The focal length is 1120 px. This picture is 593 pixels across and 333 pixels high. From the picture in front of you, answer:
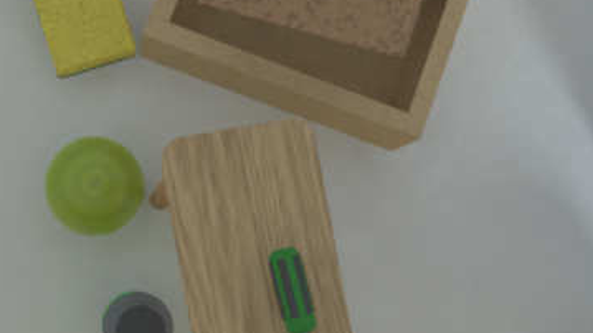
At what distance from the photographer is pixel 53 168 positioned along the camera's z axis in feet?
2.462

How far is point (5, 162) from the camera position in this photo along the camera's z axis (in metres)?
0.794

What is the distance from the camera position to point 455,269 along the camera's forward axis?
845 millimetres

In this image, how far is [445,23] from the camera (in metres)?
0.784

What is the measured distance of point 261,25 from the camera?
0.835 m

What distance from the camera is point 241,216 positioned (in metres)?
0.627
